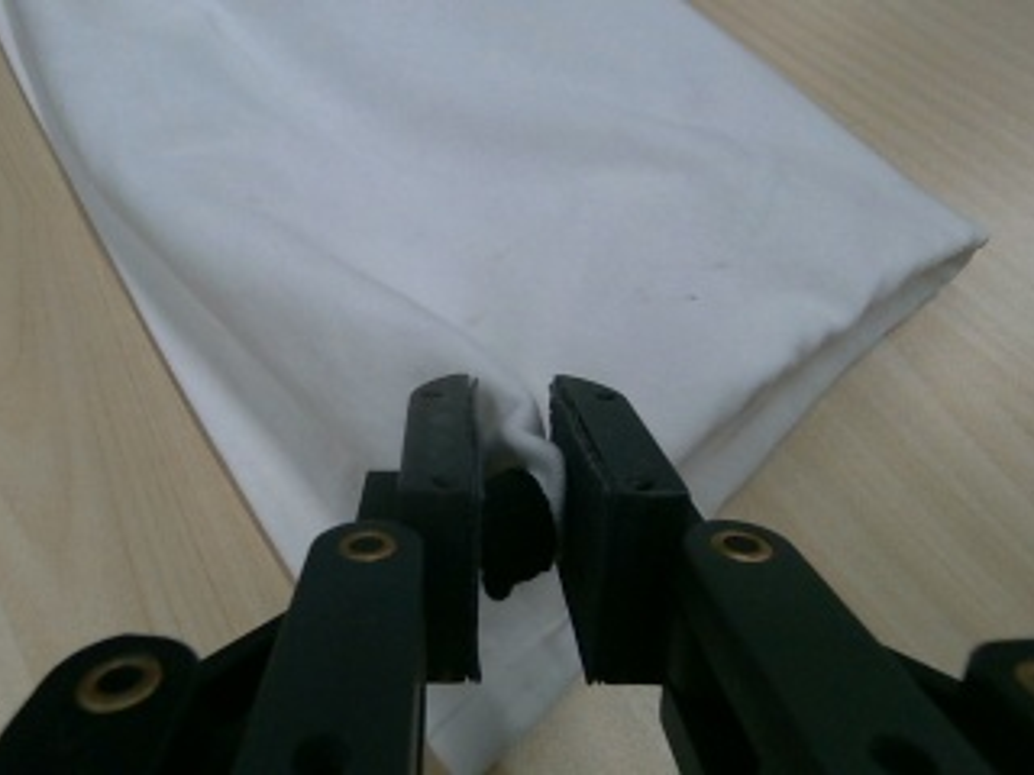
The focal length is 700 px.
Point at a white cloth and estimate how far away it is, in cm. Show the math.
Pixel: (515, 192)
Endpoints: (127, 284), (938, 284)
Apparent size = 938 - 127 = 811 px
True size ≈ 20.1 cm
Depth = focal length * true size / apparent size = 700 * 20.1 / 811 = 17.3 cm
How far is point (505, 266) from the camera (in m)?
0.17
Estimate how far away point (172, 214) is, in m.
0.17
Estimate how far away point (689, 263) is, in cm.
16.7
